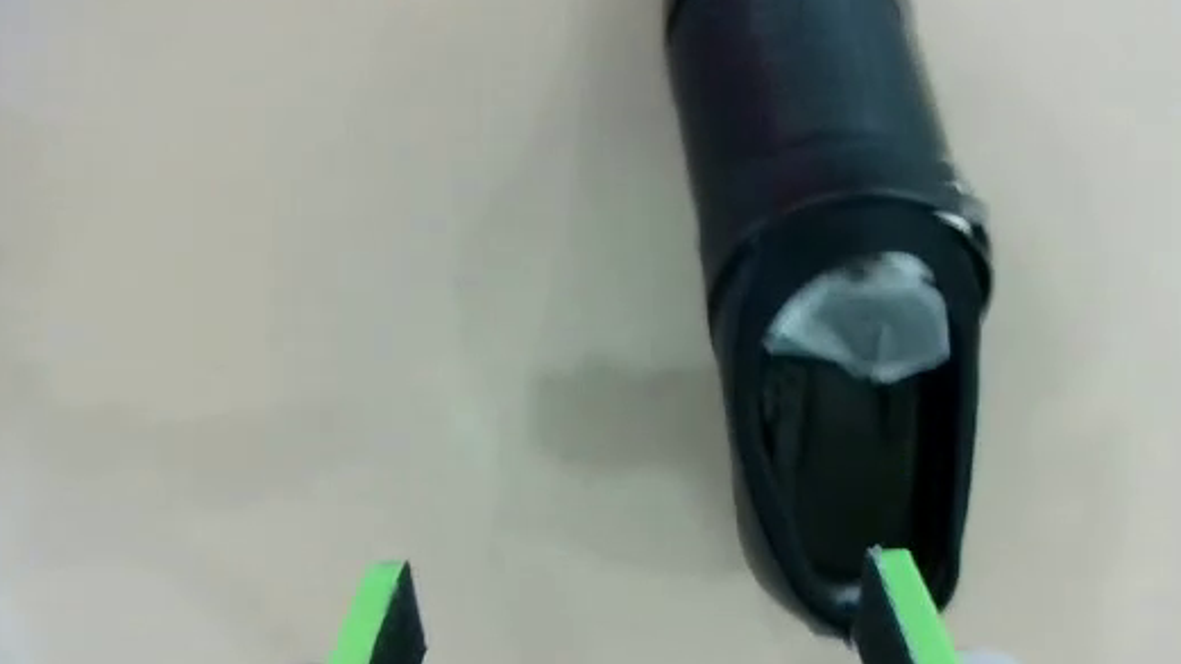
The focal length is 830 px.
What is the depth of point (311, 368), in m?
0.300
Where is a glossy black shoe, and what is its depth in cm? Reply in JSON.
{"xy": [842, 232], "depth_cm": 19.5}
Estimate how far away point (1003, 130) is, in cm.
28.2
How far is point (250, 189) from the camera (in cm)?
29.5
